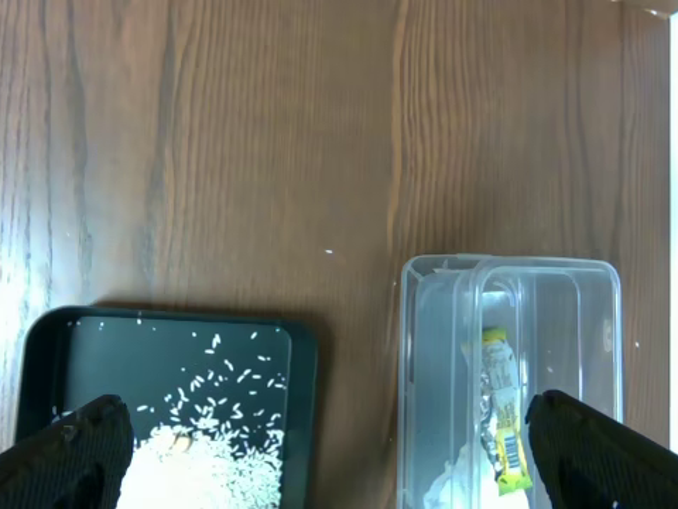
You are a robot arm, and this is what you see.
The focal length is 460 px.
Operator: What's the depth to pixel (x=649, y=308)? Measure in cm. Roughly is fine. Say it as you would aloud.
Robot: fifty centimetres
Operator: what is distance of pixel (x=277, y=472) to the camera
Measure in cm. Roughly is fine. Say it as you would aloud.
Robot: thirty-five centimetres
Operator: Pixel (x=123, y=301) is how far from the camera? Measure in cm. Roughly is fine. Say it as you would aloud.
Robot: thirty-two centimetres
